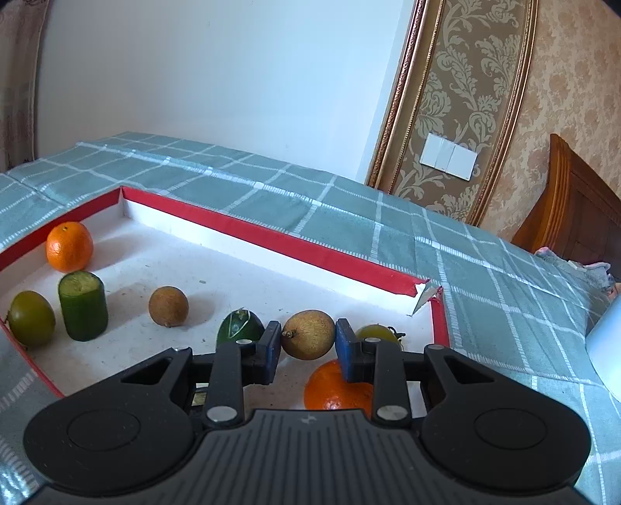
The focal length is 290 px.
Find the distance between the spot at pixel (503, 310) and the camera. Approximately 0.282 meters
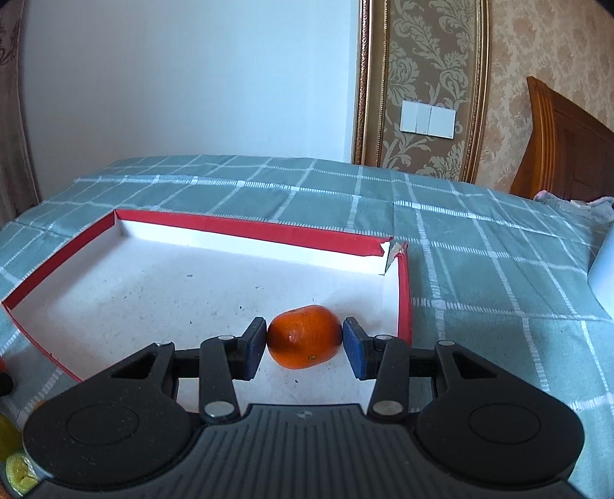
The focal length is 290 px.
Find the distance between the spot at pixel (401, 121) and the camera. Approximately 0.687 meters
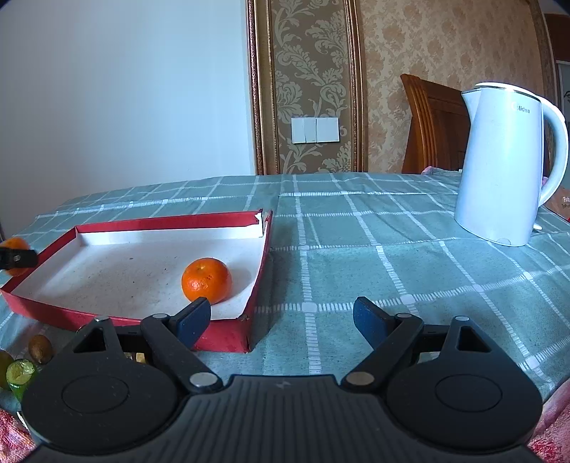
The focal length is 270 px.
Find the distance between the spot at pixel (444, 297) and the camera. Approximately 0.214 meters
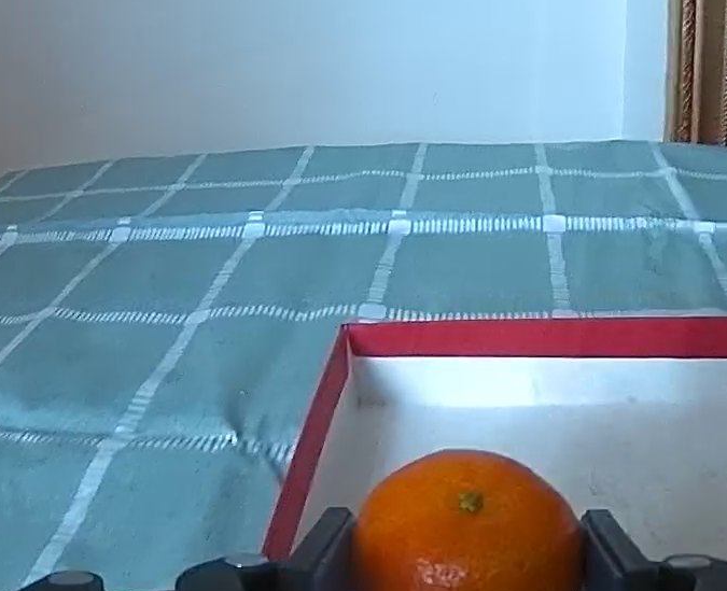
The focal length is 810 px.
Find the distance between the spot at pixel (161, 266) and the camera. Approximately 0.452 meters
